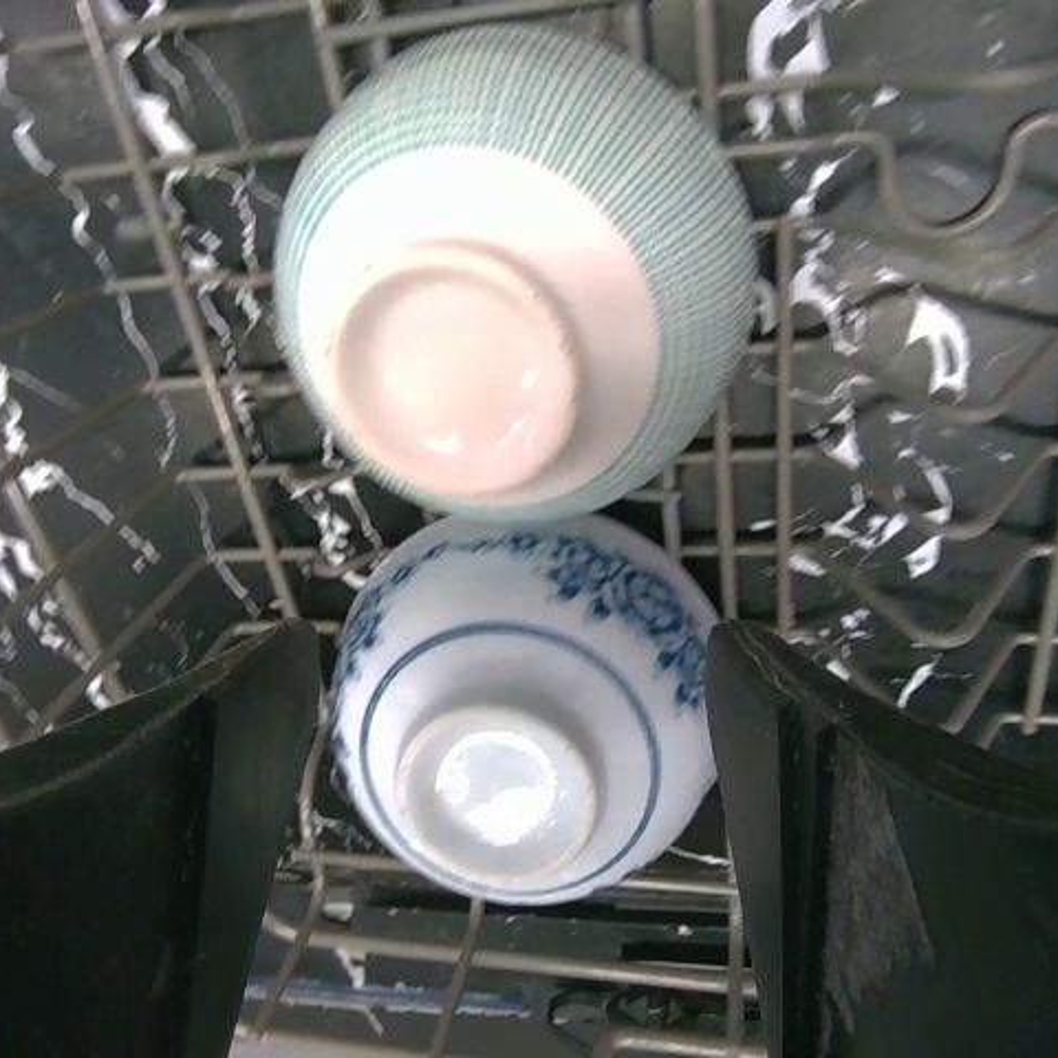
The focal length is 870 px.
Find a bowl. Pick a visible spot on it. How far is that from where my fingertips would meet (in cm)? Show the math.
Where the fingertips would meet: at (511, 635), depth: about 14.9 cm
Bowl: at (516, 254), depth: about 15.3 cm
Forward = object depth - fingertip depth = 15.3 - 14.9 = 0.4 cm
Right of the fingertips: about 0.1 cm
Down from the fingertips: about -6.7 cm
Straight-line distance = sqrt(forward^2 + right^2 + down^2) = sqrt(0.4^2 + 0.1^2 + (-6.7)^2) = 6.7 cm
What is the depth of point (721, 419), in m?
0.23
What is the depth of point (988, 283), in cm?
19.9
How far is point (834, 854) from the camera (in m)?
0.09
